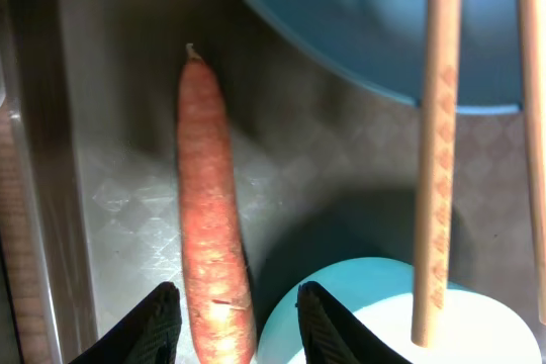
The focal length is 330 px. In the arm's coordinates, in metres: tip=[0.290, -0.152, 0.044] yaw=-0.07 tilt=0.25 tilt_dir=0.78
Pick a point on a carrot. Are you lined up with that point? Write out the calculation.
Carrot: pixel (216, 284)
Going straight down, the gripper lands at: (220, 252)
Error right in the picture: about -0.001 m
Error up in the picture: about -0.013 m
Picture right, in the arm's axes = (cos(yaw), sin(yaw)) = (cos(-0.07), sin(-0.07)) = (0.998, -0.070)
Picture up, in the arm's axes = (-sin(yaw), cos(yaw)) = (0.070, 0.998)
Move = error right * picture right + error up * picture up = -0.001 * (0.998, -0.070) + (-0.013) * (0.070, 0.998) = (-0.002, -0.013) m
New position = tip + move = (0.290, -0.152) + (-0.002, -0.013) = (0.288, -0.165) m
Distance to move = sqrt((-0.002)^2 + (-0.013)^2) = 0.013 m
Lined up (within 0.02 m)? 0.013 < 0.02, so yes
